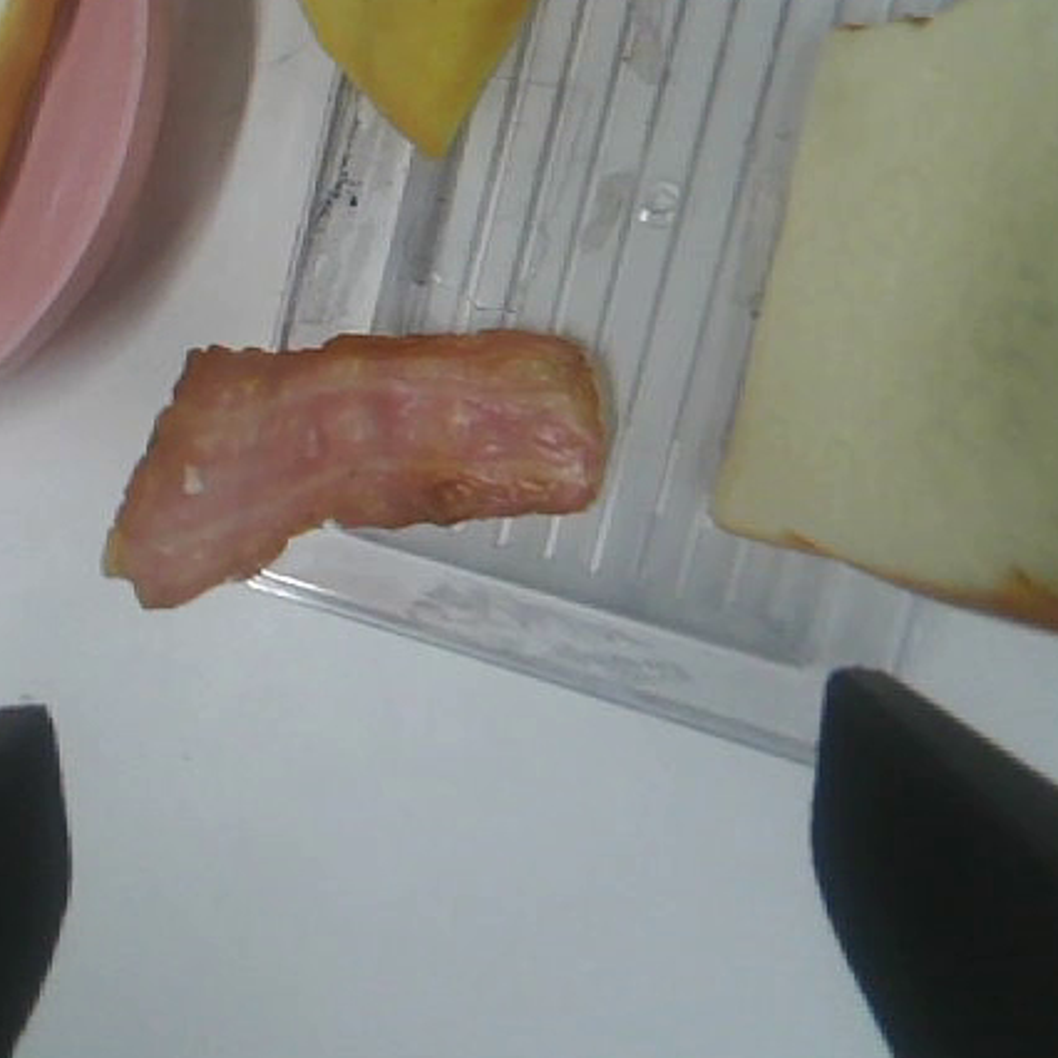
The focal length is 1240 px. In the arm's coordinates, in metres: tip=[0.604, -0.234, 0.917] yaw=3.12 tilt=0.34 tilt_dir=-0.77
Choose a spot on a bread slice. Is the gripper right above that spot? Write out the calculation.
Bread slice: pixel (977, 406)
Where the gripper would land: (586, 501)
Gap right in the picture ~ 0.064 m
Gap up in the picture ~ 0.030 m
Picture right, in the arm's axes = (cos(yaw), sin(yaw)) = (cos(3.12), sin(3.12)) = (-1.000, 0.022)
Picture up, in the arm's axes = (-sin(yaw), cos(yaw)) = (-0.022, -1.000)
Move = gap right * picture right + gap up * picture up = 0.064 * (-1.000, 0.022) + 0.030 * (-0.022, -1.000) = (-0.065, -0.029) m
New position = tip + move = (0.604, -0.234) + (-0.065, -0.029) = (0.539, -0.263) m
Distance to move = sqrt((-0.065)**2 + (-0.029)**2) = 0.071 m
Lined up (within 0.02 m)? 0.071 >= 0.02, so no
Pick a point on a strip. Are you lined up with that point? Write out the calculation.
Strip: pixel (363, 430)
Where the gripper would land: (586, 501)
Gap right in the picture ~ -0.047 m
Gap up in the picture ~ 0.016 m
Picture right, in the arm's axes = (cos(yaw), sin(yaw)) = (cos(3.12), sin(3.12)) = (-1.000, 0.022)
Picture up, in the arm's axes = (-sin(yaw), cos(yaw)) = (-0.022, -1.000)
Move = gap right * picture right + gap up * picture up = -0.047 * (-1.000, 0.022) + 0.016 * (-0.022, -1.000) = (0.047, -0.017) m
New position = tip + move = (0.604, -0.234) + (0.047, -0.017) = (0.651, -0.251) m
Distance to move = sqrt(0.047**2 + (-0.017)**2) = 0.050 m
Lined up (within 0.02 m)? 0.050 >= 0.02, so no
